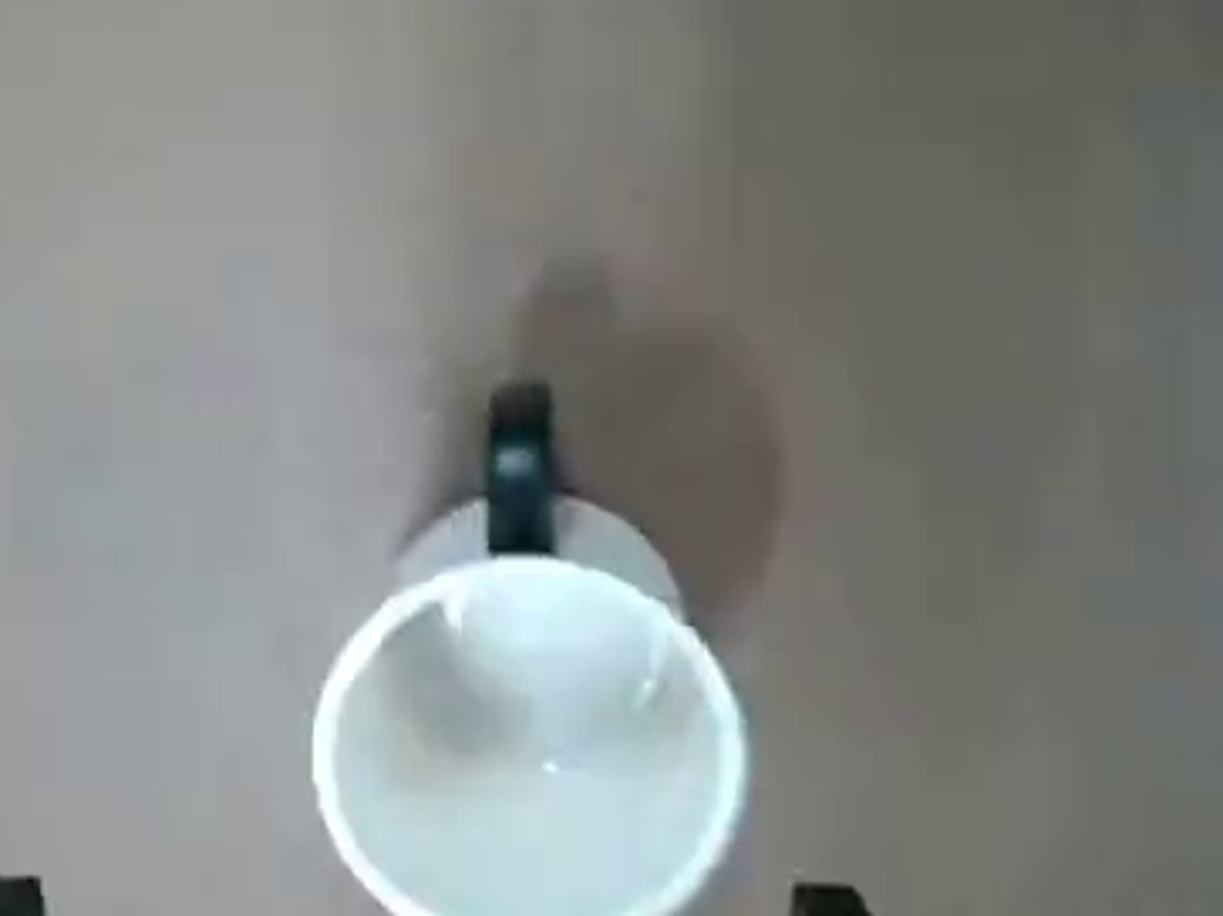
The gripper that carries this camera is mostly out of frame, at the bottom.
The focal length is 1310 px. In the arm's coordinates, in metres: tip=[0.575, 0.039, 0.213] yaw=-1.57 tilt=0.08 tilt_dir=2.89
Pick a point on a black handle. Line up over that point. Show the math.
Black handle: pixel (523, 479)
Going straight down, the gripper lands at: (479, 587)
Offset right in the image ~ 0.010 m
Offset up in the image ~ 0.023 m
Image right, in the arm's axes = (cos(yaw), sin(yaw)) = (cos(-1.57), sin(-1.57)) = (0.001, -1.000)
Image up, in the arm's axes = (-sin(yaw), cos(yaw)) = (1.000, 0.001)
Move = offset right * image right + offset up * image up = 0.010 * (0.001, -1.000) + 0.023 * (1.000, 0.001) = (0.023, -0.010) m
Target = tip + move = (0.575, 0.039) + (0.023, -0.010) = (0.598, 0.029) m
Distance to move = sqrt(0.023**2 + (-0.010)**2) = 0.025 m
Lined up already (within 0.02 m)? 0.025 >= 0.02, so no
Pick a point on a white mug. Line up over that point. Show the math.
White mug: pixel (530, 766)
Going straight down, the gripper lands at: (479, 587)
Offset right in the image ~ 0.011 m
Offset up in the image ~ -0.074 m
Image right, in the arm's axes = (cos(yaw), sin(yaw)) = (cos(-1.57), sin(-1.57)) = (0.001, -1.000)
Image up, in the arm's axes = (-sin(yaw), cos(yaw)) = (1.000, 0.001)
Move = offset right * image right + offset up * image up = 0.011 * (0.001, -1.000) + (-0.074) * (1.000, 0.001) = (-0.074, -0.011) m
Target = tip + move = (0.575, 0.039) + (-0.074, -0.011) = (0.501, 0.028) m
Distance to move = sqrt((-0.074)**2 + (-0.011)**2) = 0.075 m
Lined up already (within 0.02 m)? 0.075 >= 0.02, so no
